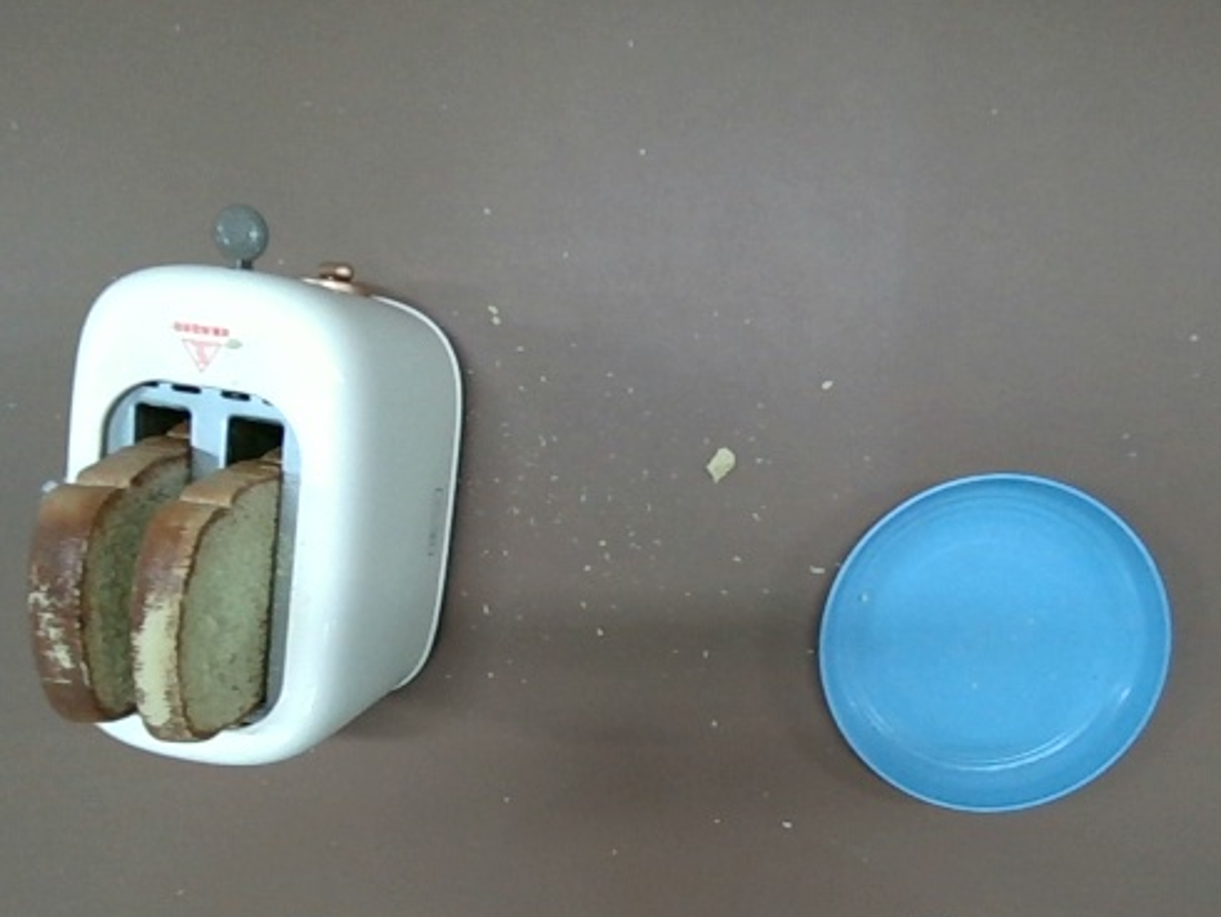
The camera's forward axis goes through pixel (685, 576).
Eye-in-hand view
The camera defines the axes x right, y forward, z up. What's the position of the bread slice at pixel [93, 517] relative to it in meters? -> (-0.219, 0.355, 0.022)
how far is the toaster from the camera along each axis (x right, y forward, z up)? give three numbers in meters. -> (-0.153, 0.409, 0.086)
